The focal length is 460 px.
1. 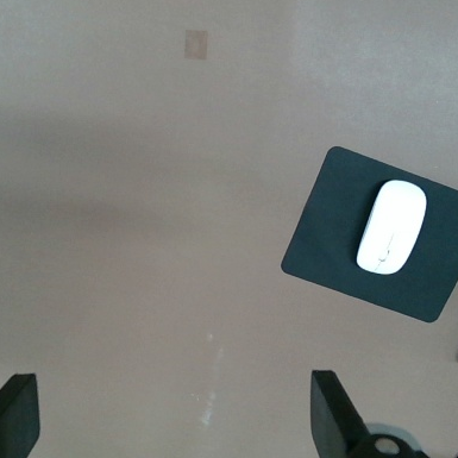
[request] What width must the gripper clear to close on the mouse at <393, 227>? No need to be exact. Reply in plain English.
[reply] To grasp the mouse at <393, 227>, the gripper must open about 60 millimetres.
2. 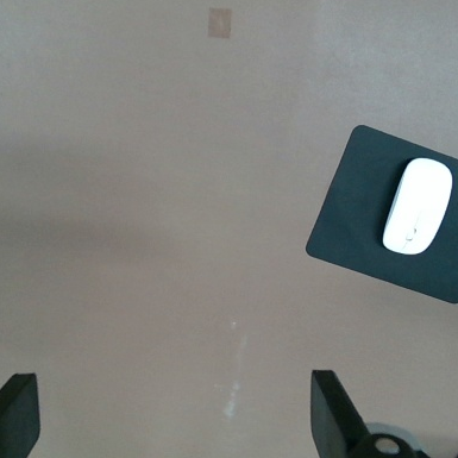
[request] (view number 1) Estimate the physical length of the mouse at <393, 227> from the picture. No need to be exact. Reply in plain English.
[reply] Judging from the image, the mouse at <393, 227> is about 111 millimetres long.
